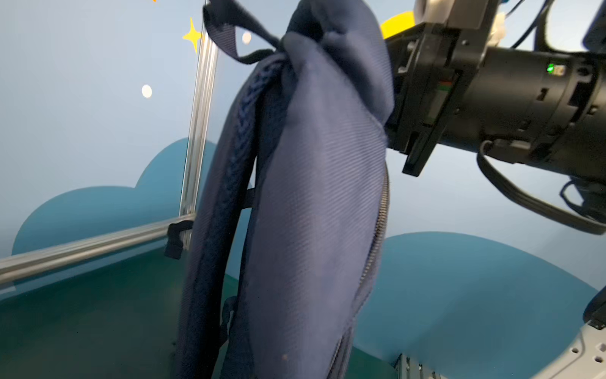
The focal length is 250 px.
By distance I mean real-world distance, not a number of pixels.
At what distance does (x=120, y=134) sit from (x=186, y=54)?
0.746 ft

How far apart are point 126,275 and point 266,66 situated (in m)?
0.621

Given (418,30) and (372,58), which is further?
(418,30)

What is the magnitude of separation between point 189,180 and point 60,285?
13.89 inches

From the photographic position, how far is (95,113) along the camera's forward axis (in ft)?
1.494

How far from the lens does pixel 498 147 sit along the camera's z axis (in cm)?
16.1

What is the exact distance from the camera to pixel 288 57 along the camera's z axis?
7.8 centimetres

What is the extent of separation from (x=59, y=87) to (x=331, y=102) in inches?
21.24

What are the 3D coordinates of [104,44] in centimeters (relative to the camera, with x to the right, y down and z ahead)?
(-35.1, -23.9, 43.8)

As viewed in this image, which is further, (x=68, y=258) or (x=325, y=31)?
(x=68, y=258)

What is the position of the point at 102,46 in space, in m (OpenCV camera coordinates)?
(-0.353, -0.236, 0.437)

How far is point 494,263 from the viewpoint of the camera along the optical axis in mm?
520

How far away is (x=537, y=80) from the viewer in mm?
146

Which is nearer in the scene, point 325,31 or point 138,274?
point 325,31

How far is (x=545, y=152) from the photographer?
0.511 feet

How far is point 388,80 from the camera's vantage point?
0.084m

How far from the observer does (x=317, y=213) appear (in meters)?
0.068

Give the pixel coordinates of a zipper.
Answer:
(380, 225)
